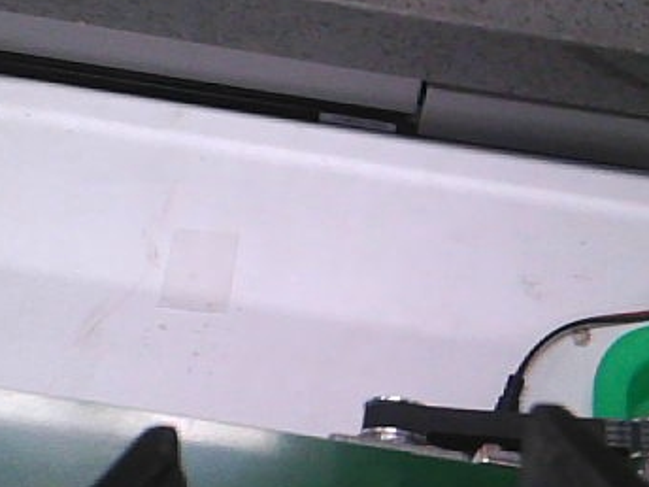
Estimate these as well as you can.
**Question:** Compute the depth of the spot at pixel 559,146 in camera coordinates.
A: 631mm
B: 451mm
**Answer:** B

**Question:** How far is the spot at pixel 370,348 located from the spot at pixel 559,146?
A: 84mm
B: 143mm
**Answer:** B

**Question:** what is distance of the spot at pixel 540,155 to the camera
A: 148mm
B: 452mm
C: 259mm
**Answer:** B

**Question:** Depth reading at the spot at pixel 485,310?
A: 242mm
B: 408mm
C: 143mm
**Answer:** B

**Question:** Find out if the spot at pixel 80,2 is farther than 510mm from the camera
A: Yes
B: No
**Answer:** B

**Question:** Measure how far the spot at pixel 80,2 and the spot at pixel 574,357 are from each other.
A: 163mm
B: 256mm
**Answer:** B

